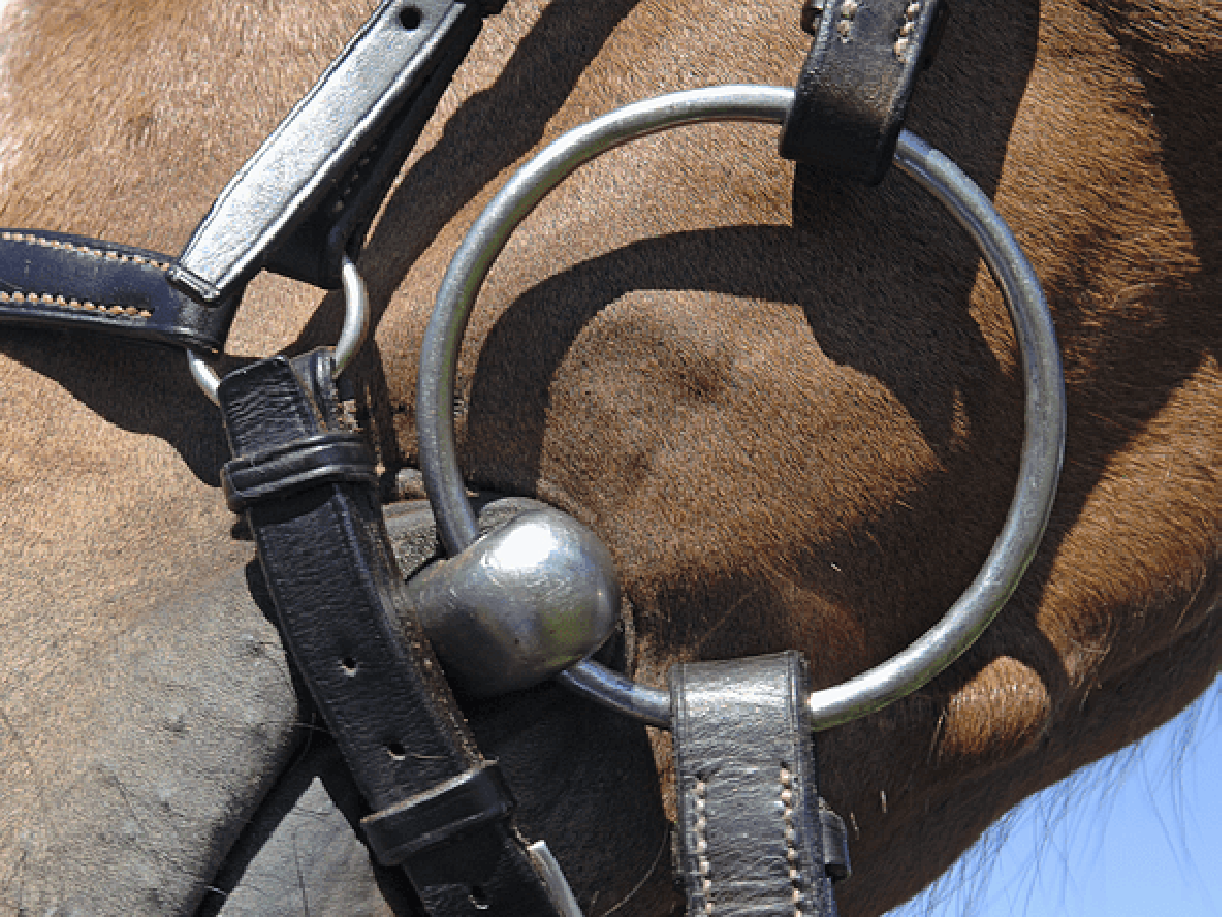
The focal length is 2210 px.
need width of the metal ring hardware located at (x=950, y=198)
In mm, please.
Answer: 76 millimetres.
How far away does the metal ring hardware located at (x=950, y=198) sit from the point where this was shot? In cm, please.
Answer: 25.9 centimetres.
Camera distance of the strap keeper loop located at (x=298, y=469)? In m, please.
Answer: 0.257 metres.
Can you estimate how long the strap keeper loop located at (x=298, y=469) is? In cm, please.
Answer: 1.8 centimetres.
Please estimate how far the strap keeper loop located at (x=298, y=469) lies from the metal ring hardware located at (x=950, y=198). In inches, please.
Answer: 3.2 inches.
